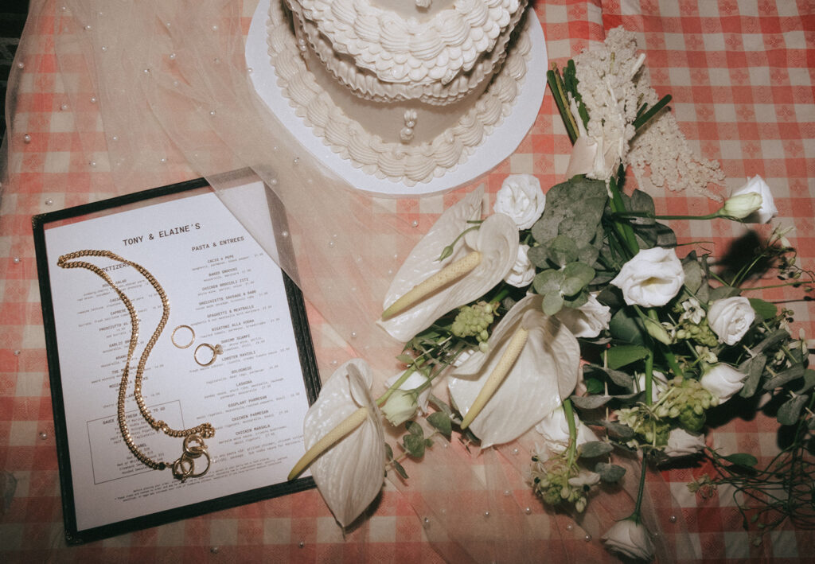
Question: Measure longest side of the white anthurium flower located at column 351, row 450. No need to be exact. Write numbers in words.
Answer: Fourteen centimetres

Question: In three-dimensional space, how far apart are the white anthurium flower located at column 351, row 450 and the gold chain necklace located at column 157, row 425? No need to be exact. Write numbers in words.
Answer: Twenty-one centimetres

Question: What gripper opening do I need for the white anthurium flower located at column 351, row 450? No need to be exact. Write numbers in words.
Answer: Seven centimetres

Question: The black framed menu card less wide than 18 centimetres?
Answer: No

